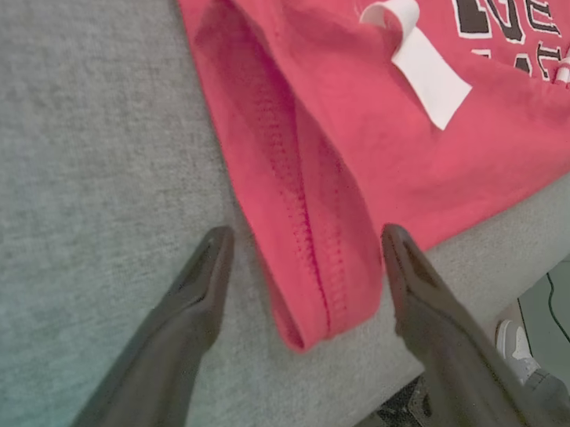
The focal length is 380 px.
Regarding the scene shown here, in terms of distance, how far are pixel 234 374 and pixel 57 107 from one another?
0.268 feet

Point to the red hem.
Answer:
(312, 251)

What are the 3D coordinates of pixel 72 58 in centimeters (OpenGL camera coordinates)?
(-4.8, 3.5, -8.8)

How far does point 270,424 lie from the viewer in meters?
0.12

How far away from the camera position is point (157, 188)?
0.313 feet

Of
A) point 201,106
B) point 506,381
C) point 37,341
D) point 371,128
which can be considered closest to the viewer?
point 506,381

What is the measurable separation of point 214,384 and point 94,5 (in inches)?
3.95

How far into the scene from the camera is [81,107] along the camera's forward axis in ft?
0.29

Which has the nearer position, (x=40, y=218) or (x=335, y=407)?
(x=40, y=218)

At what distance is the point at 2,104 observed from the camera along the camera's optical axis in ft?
0.26

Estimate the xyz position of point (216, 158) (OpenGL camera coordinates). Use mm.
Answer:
(-18, 15, -103)

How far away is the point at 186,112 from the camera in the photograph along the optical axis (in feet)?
0.33

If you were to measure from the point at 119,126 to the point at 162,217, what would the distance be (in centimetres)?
2.4

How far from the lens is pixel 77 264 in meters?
0.09

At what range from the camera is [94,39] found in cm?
9.0

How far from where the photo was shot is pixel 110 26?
9.2 centimetres

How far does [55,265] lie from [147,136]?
0.04 m

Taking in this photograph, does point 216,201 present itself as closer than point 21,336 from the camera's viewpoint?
No
